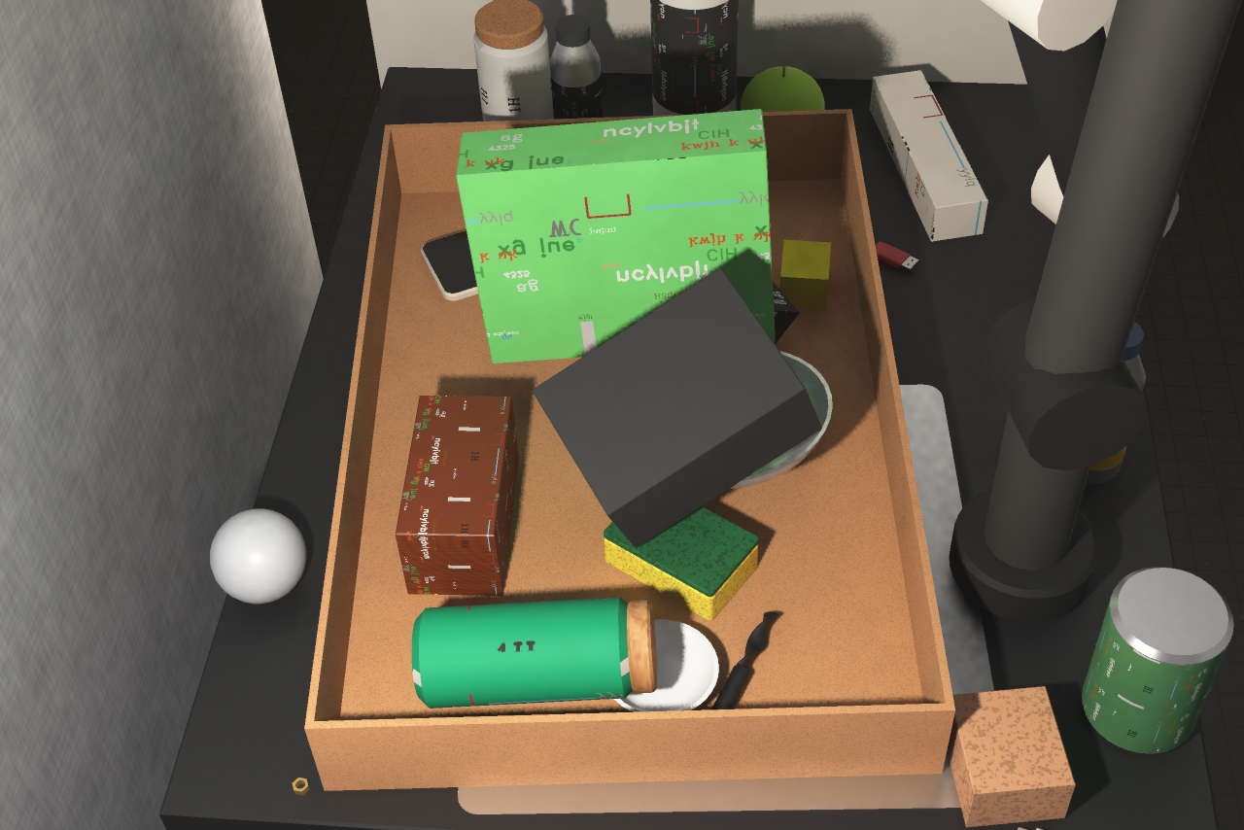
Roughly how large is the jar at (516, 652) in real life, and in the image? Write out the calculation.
Real size ≈ 15.5 cm
Endpoints: (411, 658), (655, 645)
Size in pixels = √((655 - 411)² + (658 - 645)²) = 244 px
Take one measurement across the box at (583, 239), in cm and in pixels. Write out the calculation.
Real size ≈ 21.4 cm
Endpoints: (469, 248), (768, 225)
Size in pixels = √((768 - 469)² + (248 - 225)²) = 300 px
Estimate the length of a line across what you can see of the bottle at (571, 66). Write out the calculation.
Real size ≈ 4.3 cm
Endpoints: (550, 67), (599, 65)
Size in pixels = √((599 - 550)² + (67 - 65)²) = 49 px
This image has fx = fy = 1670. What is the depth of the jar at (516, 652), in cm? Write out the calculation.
Depth = focal length × real size / size in pixels = 1670 × 15.5 / 244 = 106.1 cm
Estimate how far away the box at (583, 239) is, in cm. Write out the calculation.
Depth = focal length × real size / size in pixels = 1670 × 21.4 / 300 = 119.1 cm
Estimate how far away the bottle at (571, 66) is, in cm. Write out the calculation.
Depth = focal length × real size / size in pixels = 1670 × 4.3 / 49 = 146.6 cm
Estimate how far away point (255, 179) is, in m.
1.606
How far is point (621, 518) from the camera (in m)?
1.098
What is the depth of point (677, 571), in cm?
114.9
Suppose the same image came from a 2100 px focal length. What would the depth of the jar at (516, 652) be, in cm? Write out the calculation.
Depth = focal length × real size / size in pixels = 2100 × 15.5 / 244 = 133.4 cm
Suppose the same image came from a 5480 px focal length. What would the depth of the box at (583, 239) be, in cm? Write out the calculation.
Depth = focal length × real size / size in pixels = 5480 × 21.4 / 300 = 390.9 cm
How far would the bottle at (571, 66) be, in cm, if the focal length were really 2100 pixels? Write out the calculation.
Depth = focal length × real size / size in pixels = 2100 × 4.3 / 49 = 184.3 cm
